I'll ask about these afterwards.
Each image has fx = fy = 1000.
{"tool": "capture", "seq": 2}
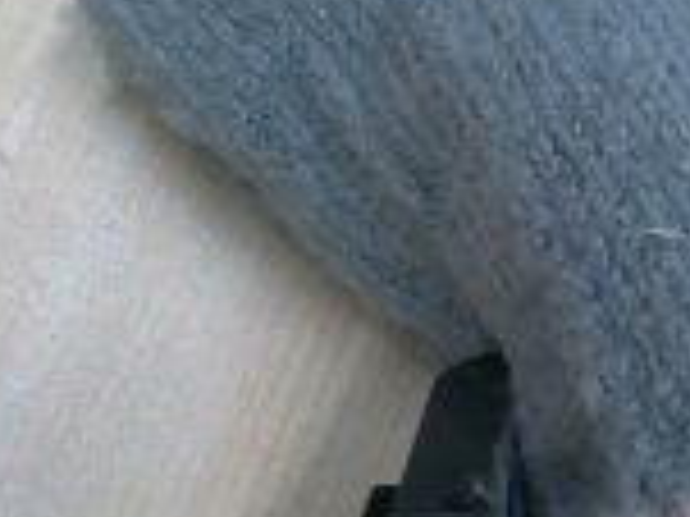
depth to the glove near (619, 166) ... 8.6 centimetres
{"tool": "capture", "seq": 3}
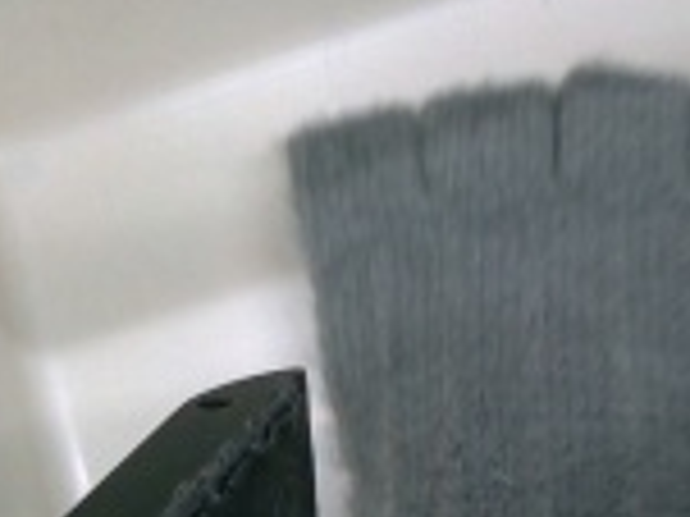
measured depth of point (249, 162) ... 20.5 centimetres
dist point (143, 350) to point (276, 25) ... 6.7 centimetres
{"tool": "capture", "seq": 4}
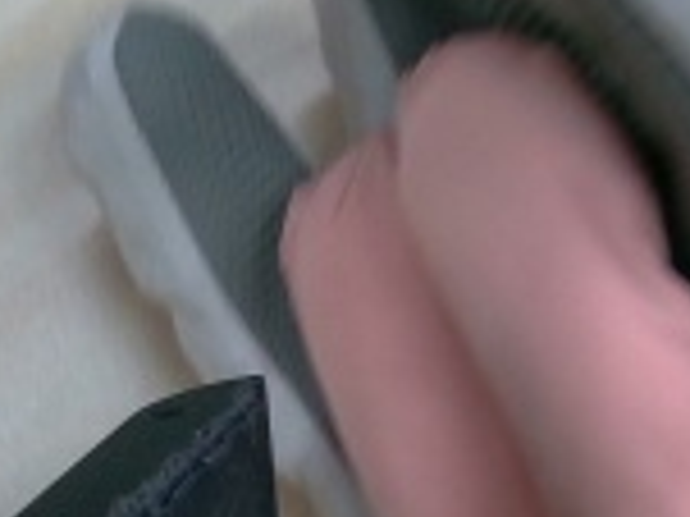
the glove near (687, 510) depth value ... 6.9 centimetres
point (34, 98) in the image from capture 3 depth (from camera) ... 21.3 centimetres
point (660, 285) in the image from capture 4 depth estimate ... 7.5 centimetres
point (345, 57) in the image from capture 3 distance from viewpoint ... 20.8 centimetres
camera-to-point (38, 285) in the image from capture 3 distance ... 20.7 centimetres
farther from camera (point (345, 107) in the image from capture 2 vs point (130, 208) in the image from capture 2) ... point (130, 208) in the image from capture 2
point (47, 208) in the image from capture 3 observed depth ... 21.2 centimetres
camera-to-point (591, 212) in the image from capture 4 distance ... 7.7 centimetres
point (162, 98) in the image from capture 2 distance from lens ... 11.2 centimetres
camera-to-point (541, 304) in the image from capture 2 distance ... 8.5 centimetres
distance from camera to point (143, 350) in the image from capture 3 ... 19.7 centimetres
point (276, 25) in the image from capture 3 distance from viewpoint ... 20.7 centimetres
